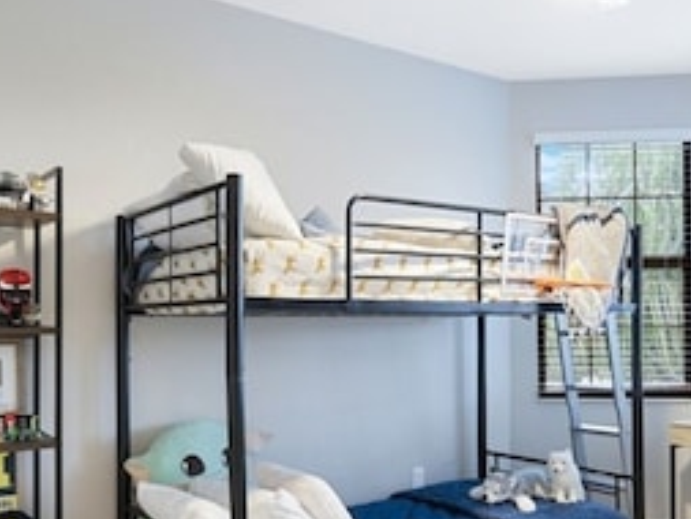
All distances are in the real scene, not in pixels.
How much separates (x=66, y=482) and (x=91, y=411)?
29cm

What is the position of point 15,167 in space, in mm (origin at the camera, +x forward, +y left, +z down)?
(3115, 1238, -329)

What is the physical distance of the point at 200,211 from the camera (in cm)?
291

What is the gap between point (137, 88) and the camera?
3.41 metres

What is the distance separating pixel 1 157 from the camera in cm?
309

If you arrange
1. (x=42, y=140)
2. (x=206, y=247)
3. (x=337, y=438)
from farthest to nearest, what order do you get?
(x=337, y=438) > (x=42, y=140) > (x=206, y=247)

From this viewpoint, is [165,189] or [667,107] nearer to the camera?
[165,189]

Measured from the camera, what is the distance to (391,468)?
399 centimetres

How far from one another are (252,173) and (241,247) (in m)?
0.48

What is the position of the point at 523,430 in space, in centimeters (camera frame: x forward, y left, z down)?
(445, -107, 102)

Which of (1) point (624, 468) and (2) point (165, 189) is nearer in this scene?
(2) point (165, 189)

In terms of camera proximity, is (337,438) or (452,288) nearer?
(452,288)

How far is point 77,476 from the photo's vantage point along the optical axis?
3091 mm

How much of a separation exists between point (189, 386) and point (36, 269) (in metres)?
0.78

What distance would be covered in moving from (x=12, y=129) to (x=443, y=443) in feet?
8.48

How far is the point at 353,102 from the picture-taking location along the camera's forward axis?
159 inches

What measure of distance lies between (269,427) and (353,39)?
198cm

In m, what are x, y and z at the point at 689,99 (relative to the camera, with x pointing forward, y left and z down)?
(4.43, -2.00, -0.91)

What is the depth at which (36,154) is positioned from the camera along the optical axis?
3.16 metres

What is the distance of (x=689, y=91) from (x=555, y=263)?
1711 mm

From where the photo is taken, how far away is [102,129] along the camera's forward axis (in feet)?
10.8

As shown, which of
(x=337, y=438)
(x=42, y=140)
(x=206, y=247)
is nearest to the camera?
(x=206, y=247)

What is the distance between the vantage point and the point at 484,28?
3.86 metres
